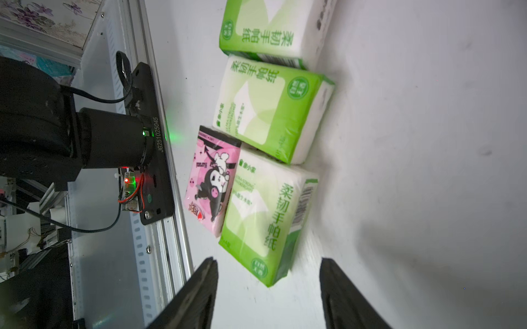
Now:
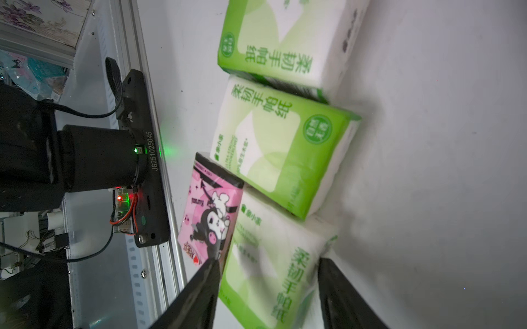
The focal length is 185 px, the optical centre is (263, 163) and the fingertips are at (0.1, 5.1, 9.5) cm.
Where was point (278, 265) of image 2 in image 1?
[269, 201]
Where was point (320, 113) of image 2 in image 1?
[300, 75]
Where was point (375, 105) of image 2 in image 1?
[346, 73]
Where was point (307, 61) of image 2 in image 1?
[290, 36]
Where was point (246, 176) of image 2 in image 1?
[243, 134]
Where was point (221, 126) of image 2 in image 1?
[222, 97]
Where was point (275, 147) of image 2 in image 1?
[265, 106]
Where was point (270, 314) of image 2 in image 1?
[263, 245]
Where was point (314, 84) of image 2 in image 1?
[295, 55]
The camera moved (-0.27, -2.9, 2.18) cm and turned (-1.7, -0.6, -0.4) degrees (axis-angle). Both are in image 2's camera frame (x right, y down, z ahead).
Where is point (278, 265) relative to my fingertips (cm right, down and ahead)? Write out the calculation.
In image 1: (269, 201)
Lens distortion: small
With the camera's turn undone = (269, 201) rotated by (1.7, 0.6, 0.4) degrees = (271, 195)
Parallax in y = 195 - 265 = -70 px
Pixels from centre = 195 - 163 = 32 px
Depth = (focal length * move down - pixels from centre * move ahead) / parallax = (185 * (-2.9) - 32 * 2.18) / (-70) = (-536.5 - 69.76) / (-70) = -606.26 / (-70) = 8.7 cm
Right of the camera: about 0.7 cm
Down from the camera: about 4.4 cm
Offset = (right, down, depth) - fingertips = (0.7, 4.4, 8.7) - (0.1, 5.1, 9.5) = (0.6, -0.7, -0.8) cm
Would closing now pinch that exact spot? yes
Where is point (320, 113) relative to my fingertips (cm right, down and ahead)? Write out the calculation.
In image 1: (300, 75)
Lens distortion: small, but non-square pixels can throw off triangulation
Depth by eye: about 8.2 cm
Right of the camera = (x - centre x) * depth / focal length = (320 - 263) * 8.2 / 185 = 2.5 cm
Down from the camera = (y - centre y) * depth / focal length = (113 - 163) * 8.2 / 185 = -2.2 cm
Offset = (right, down, depth) - fingertips = (2.5, -2.2, 8.2) - (0.1, 5.1, 9.5) = (2.4, -7.3, -1.3) cm
Would closing now pinch that exact spot? no
